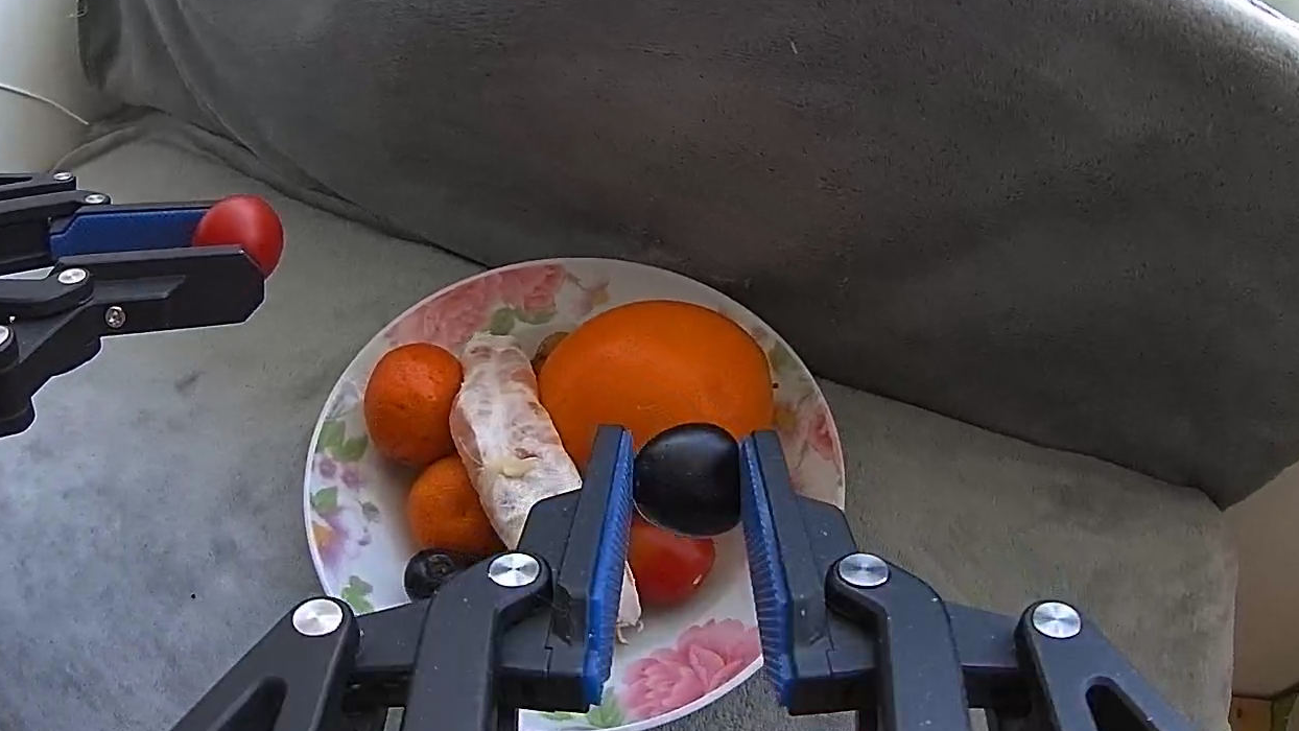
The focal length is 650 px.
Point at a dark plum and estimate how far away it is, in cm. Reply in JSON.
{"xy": [688, 479], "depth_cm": 11.8}
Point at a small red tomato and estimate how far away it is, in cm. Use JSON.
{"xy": [670, 566], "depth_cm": 17.5}
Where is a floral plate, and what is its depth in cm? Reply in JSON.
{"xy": [728, 670], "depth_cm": 15.1}
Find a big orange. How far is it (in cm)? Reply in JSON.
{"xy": [655, 373], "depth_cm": 18.2}
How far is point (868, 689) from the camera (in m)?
0.065
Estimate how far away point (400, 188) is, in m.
0.284
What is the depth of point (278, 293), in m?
0.277
